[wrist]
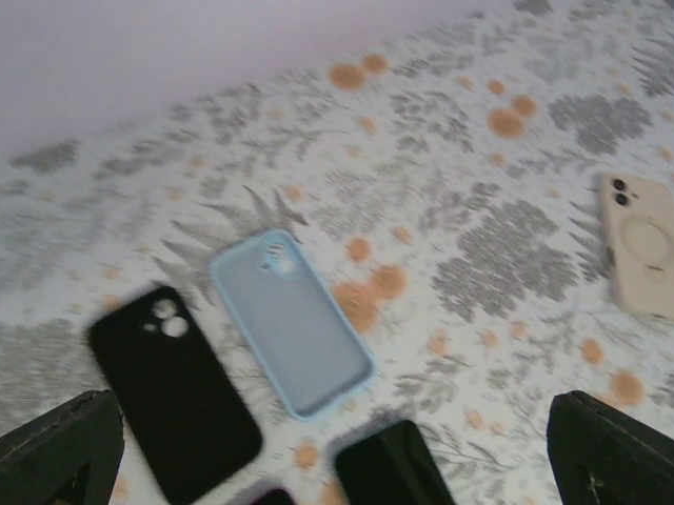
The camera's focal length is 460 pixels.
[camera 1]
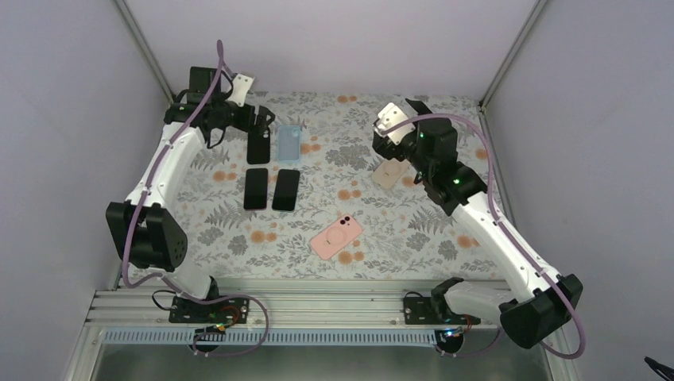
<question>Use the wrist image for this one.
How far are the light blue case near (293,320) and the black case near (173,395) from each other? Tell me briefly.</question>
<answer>Somewhere around 105 millimeters.</answer>
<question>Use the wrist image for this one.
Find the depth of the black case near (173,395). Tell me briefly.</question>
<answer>About 331 millimeters from the camera.</answer>
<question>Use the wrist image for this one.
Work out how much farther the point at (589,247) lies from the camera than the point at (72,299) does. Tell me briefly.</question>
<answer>The point at (589,247) sits 92 millimeters further back.</answer>
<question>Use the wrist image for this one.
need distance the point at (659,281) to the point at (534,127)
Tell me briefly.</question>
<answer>I'd say 202 millimeters.</answer>
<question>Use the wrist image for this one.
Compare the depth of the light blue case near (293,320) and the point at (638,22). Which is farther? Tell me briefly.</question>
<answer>The point at (638,22).</answer>
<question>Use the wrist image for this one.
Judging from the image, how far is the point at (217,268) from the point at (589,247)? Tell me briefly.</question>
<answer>They're about 352 millimeters apart.</answer>
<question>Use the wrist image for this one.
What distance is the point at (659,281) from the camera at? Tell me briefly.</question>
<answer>Maybe 427 millimeters.</answer>
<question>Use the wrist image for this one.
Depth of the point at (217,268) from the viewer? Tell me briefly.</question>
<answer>About 381 millimeters.</answer>
